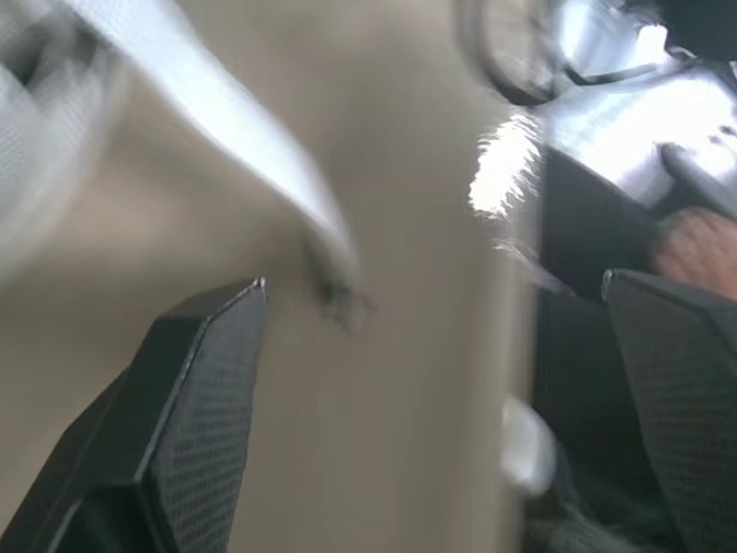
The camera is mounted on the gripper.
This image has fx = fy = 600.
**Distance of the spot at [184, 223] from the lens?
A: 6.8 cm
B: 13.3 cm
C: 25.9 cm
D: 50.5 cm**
B

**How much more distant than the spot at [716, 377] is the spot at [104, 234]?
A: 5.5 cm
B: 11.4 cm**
A

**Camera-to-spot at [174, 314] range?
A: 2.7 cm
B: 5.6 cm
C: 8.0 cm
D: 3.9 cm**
C

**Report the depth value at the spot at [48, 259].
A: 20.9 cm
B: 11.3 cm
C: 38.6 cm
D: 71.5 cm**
B

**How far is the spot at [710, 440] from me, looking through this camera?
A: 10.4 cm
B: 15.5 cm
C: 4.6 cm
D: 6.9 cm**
D

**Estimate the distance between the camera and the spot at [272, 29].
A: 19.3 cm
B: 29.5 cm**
A

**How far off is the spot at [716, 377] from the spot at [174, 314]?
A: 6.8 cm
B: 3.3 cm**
A

